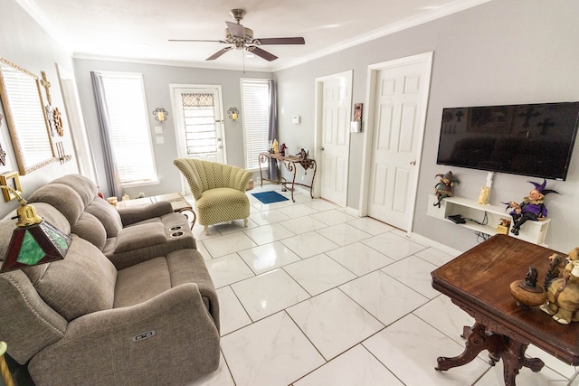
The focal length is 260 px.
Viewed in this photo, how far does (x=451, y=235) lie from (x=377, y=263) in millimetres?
925

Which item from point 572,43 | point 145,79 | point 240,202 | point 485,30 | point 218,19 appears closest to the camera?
point 572,43

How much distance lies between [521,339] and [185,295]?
1557 millimetres

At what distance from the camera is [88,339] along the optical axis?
121 centimetres

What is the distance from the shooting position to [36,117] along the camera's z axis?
215 cm

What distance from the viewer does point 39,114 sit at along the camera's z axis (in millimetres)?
2219

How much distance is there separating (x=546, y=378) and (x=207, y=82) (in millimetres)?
5832

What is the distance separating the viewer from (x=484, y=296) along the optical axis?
122 cm

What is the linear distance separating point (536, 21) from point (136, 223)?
402cm

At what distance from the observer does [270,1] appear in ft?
7.95

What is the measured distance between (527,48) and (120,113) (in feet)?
18.1

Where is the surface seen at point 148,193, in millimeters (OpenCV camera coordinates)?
(-2719, 0, 5070)

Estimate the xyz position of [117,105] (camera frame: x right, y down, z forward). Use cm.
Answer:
(-301, -153, 458)

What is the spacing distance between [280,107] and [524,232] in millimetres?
4807

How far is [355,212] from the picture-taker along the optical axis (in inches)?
167

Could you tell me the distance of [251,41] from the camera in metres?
2.64

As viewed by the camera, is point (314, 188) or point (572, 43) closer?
point (572, 43)

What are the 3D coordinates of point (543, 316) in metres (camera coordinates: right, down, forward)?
(1.05, 0.51, 1.09)

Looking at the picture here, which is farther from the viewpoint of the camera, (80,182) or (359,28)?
(359,28)

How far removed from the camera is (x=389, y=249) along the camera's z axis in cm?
312

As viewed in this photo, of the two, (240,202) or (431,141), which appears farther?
(240,202)

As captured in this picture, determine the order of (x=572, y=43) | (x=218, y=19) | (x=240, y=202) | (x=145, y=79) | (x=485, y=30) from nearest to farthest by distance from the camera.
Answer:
(x=572, y=43)
(x=485, y=30)
(x=218, y=19)
(x=240, y=202)
(x=145, y=79)

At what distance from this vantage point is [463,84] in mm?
2629
